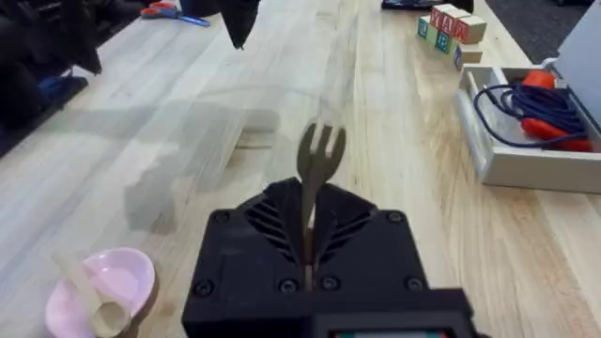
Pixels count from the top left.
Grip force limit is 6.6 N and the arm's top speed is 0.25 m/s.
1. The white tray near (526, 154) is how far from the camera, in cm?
Approximately 31.5 centimetres.
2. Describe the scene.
A gripper is held over a light wooden table. A pink dish with a wooden utensil sits at the lower left, with scissors farther back, while letter blocks and a white box holding a dark blue cord and red-orange items are on the right.
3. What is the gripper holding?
A wooden fork.
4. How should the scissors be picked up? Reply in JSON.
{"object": "scissors", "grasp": "by the handles", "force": "gentle", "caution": "keep the blades closed and pointed away from people"}
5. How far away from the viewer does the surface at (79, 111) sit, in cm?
Approximately 49.6 centimetres.
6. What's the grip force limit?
6.6 N
